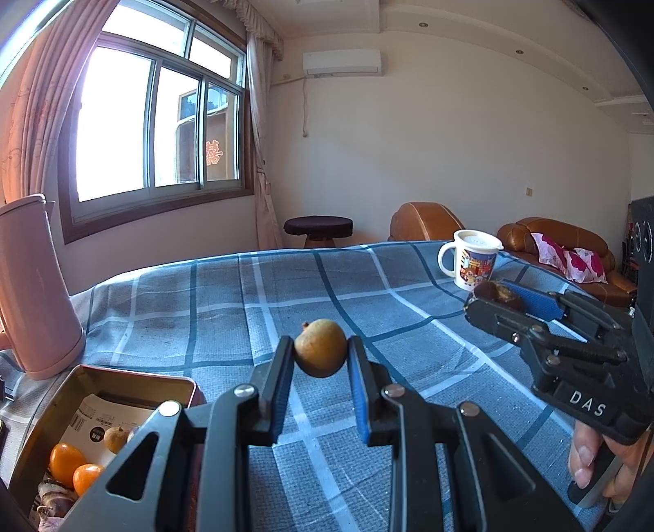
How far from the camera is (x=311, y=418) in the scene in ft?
0.601

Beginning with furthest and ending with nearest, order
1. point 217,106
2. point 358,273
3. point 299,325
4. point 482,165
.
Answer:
point 482,165 > point 217,106 > point 358,273 > point 299,325

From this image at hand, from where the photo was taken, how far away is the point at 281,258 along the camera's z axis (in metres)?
0.406

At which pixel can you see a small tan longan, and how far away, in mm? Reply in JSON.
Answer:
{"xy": [320, 348], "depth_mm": 106}

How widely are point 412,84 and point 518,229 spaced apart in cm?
177.4

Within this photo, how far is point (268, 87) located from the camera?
1932mm

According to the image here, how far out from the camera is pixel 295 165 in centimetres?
234.6

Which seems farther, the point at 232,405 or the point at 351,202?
the point at 351,202

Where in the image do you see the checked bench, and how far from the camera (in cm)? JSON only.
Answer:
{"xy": [229, 295], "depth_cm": 34.6}

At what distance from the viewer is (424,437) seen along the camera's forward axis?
5.6cm

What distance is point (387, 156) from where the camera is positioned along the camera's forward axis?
7.055 feet

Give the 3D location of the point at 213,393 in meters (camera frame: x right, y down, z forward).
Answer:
(-0.099, 0.107, 0.203)

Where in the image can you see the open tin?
(53,413)

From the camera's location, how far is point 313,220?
220.6cm

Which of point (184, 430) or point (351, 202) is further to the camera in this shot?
point (351, 202)

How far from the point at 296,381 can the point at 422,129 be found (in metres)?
2.559

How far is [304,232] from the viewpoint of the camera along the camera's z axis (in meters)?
2.029

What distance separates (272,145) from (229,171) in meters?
0.595

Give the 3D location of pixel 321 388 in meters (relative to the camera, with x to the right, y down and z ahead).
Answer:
(0.002, 0.100, 0.214)

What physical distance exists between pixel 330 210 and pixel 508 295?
2.434 meters
